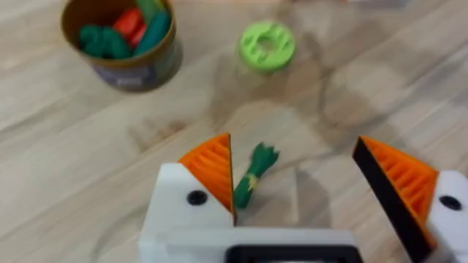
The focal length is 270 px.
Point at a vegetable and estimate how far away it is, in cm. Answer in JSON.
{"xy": [254, 175], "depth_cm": 35.5}
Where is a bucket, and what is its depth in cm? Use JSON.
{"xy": [121, 44], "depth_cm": 34.7}
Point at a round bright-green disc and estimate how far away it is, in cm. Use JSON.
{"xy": [267, 45], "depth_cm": 44.6}
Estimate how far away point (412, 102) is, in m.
0.431
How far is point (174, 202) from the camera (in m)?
0.116
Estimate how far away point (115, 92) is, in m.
0.405
